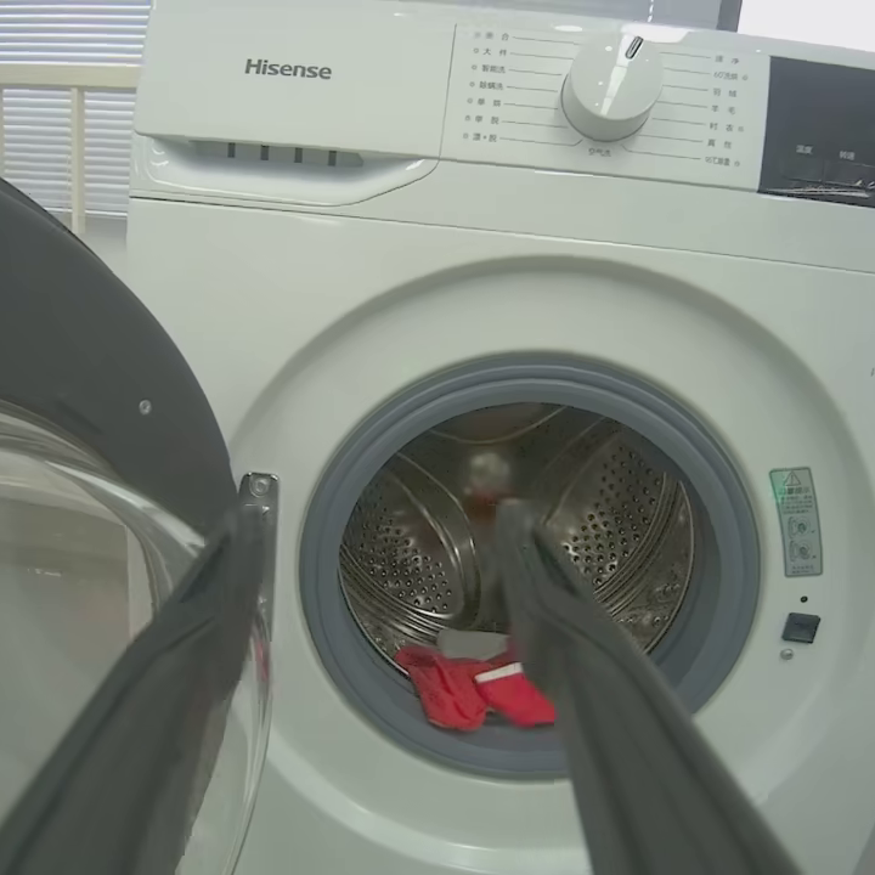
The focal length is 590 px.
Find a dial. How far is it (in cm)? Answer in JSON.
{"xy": [610, 85], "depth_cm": 34.4}
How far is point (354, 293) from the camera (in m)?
0.385
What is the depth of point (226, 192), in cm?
38.0
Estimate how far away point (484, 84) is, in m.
0.363
